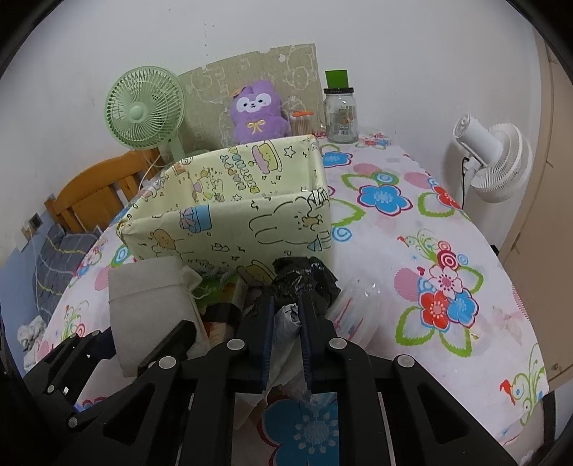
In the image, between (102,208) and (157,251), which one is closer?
(157,251)

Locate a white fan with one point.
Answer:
[494, 157]

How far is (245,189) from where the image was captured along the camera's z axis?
29.8cm

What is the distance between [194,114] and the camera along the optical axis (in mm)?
563

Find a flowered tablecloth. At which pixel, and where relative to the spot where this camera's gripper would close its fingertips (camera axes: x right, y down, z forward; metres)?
(412, 251), offset (0.140, -0.030, 0.086)

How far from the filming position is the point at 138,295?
0.441 ft

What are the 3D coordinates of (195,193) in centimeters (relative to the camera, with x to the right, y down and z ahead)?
(-13.4, -7.9, 30.7)

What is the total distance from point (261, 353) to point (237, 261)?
119 millimetres

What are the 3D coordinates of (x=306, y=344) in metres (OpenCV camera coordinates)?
(0.009, 0.040, 0.083)

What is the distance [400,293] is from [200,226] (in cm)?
18.3

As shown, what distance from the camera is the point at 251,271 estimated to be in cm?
19.4

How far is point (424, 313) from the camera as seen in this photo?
0.162 meters

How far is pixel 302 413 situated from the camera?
12.5cm

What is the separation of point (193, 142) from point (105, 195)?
50.8 cm

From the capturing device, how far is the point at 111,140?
575 mm

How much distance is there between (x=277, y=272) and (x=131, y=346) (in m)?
0.129

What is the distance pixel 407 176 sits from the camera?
1.099ft

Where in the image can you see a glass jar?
(340, 114)

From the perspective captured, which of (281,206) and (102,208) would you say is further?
(102,208)

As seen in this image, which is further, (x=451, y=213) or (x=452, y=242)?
(x=451, y=213)
